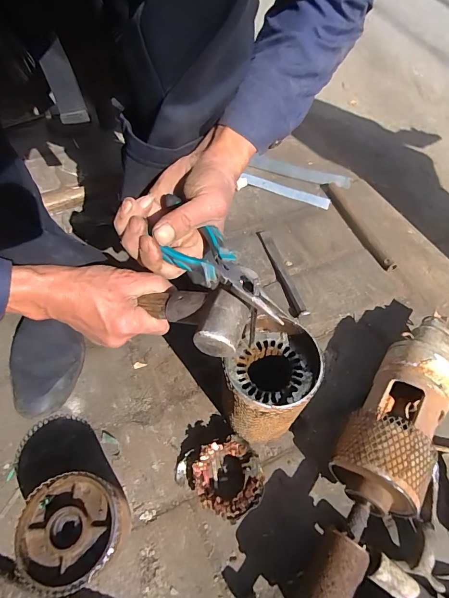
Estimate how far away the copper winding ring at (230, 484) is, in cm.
44.1
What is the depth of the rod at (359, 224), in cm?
72.9
